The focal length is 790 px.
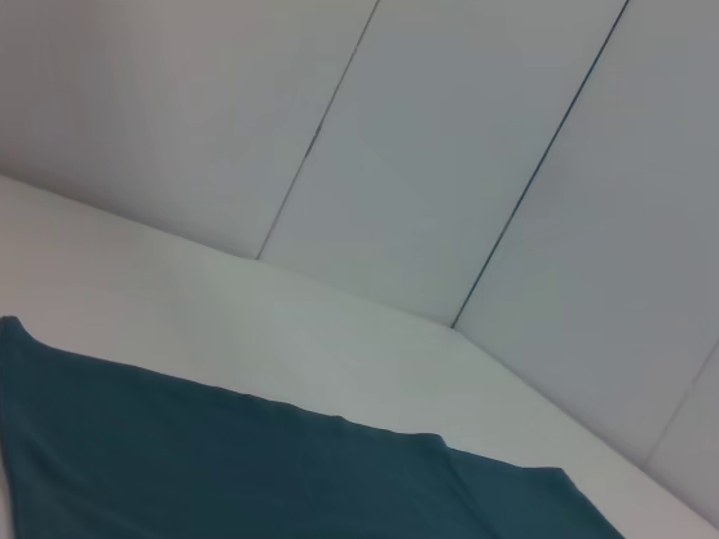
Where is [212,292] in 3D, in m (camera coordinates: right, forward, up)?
(-0.153, 0.820, -0.024)

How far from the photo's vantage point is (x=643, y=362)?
1.037 metres

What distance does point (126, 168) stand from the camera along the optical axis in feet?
3.017

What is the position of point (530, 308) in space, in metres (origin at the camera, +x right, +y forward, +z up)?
(0.258, 1.191, -0.059)

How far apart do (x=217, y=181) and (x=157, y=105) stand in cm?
12.0

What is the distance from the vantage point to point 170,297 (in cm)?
73.5

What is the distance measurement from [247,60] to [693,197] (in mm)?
596

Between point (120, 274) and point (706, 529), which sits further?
point (706, 529)

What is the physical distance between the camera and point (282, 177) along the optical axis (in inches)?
40.27

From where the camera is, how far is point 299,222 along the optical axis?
41.81 inches

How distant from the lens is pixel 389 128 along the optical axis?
107.5 cm

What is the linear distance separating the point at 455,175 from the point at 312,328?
408mm

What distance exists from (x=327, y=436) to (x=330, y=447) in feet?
0.069

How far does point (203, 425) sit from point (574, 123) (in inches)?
34.88

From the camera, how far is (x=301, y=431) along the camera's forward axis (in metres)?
0.578

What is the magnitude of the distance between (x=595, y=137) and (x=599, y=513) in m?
0.642

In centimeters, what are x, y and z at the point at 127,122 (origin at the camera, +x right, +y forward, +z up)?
(-26.4, 90.1, 16.8)

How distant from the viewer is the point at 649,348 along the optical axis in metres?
1.036

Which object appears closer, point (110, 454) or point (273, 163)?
point (110, 454)

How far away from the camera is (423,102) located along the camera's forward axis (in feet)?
3.563

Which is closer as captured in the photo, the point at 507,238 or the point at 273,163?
the point at 273,163

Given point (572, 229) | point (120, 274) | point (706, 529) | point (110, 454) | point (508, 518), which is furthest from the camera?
point (572, 229)

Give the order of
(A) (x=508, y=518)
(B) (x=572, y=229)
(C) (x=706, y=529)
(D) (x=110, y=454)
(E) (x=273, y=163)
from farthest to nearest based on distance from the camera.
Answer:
(B) (x=572, y=229), (E) (x=273, y=163), (C) (x=706, y=529), (A) (x=508, y=518), (D) (x=110, y=454)
